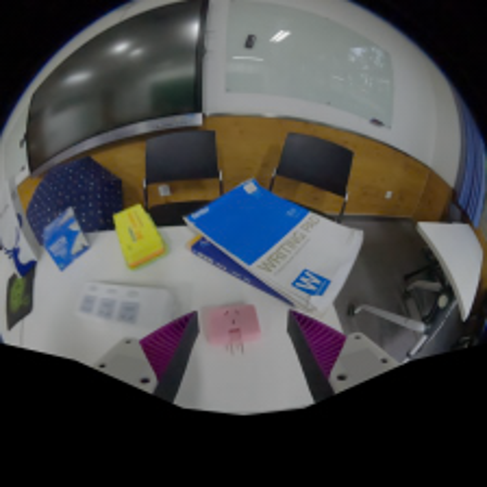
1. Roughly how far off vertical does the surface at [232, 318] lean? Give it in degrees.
87
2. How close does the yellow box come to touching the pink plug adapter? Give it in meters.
0.144
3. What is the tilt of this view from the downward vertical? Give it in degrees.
47
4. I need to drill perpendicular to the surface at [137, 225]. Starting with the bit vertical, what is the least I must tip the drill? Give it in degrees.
0
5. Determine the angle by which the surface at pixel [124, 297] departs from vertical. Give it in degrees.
88
